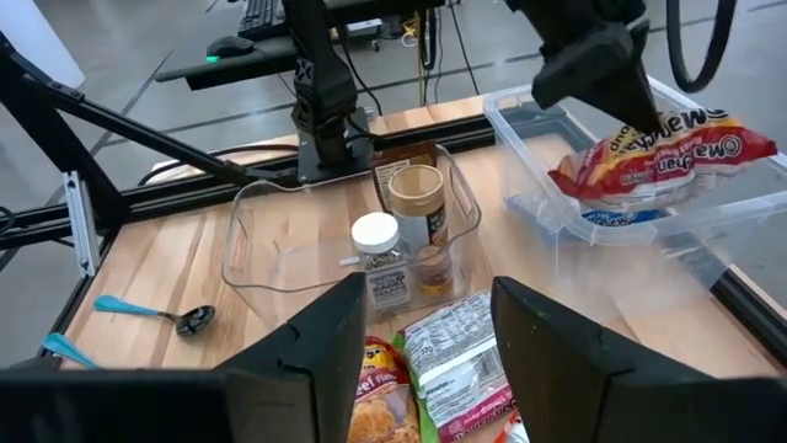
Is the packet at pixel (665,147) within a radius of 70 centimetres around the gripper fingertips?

Yes

